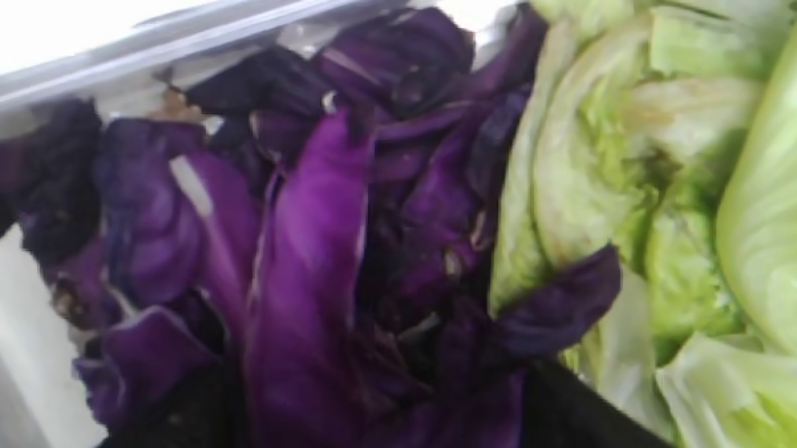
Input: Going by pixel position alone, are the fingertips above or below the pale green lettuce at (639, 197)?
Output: Below.
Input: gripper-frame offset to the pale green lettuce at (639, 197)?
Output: 5.5 centimeters to the right, 3.2 centimeters up, 2.9 centimeters forward.
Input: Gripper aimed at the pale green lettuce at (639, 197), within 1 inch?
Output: Nope.
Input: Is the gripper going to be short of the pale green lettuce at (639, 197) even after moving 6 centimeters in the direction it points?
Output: Nope.
